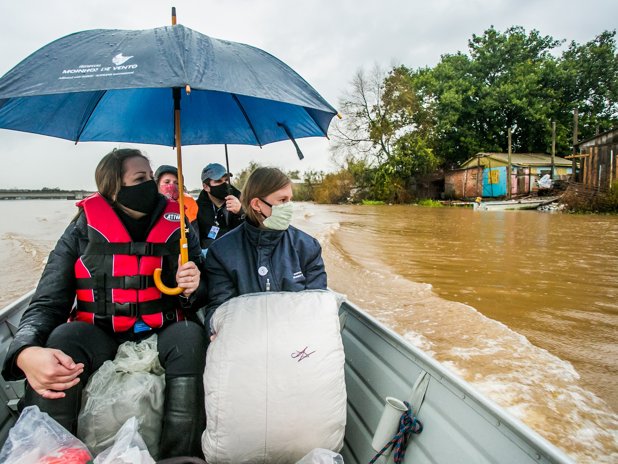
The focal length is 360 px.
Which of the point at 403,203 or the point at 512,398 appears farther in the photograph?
the point at 403,203

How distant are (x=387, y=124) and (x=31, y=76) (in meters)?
30.2

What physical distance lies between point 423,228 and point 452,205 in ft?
44.2

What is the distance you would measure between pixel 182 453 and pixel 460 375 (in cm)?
259

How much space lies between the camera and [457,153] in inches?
1269

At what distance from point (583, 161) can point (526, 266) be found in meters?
16.7

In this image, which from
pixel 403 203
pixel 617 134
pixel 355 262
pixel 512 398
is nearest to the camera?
pixel 512 398

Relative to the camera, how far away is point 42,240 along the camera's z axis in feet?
35.4

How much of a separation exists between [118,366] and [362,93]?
1222 inches

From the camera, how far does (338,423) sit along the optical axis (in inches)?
53.2

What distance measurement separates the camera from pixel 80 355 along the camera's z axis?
142 cm

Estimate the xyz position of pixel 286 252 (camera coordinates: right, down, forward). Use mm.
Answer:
(-115, 103, 1801)

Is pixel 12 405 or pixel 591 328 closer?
pixel 12 405

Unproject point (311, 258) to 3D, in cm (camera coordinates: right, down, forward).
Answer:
(1, 14, 185)

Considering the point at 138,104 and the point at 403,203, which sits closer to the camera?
the point at 138,104

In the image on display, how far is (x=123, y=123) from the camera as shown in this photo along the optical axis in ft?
7.26

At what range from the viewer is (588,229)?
33.6 ft

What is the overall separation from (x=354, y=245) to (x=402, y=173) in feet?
71.4

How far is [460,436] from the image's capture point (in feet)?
3.76

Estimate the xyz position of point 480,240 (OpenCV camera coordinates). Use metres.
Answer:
(4.23, 0.21, 9.03)

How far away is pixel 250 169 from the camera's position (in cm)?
237

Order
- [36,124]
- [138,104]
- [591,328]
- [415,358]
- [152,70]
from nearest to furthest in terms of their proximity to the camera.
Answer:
[152,70]
[415,358]
[36,124]
[138,104]
[591,328]

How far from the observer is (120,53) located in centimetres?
127
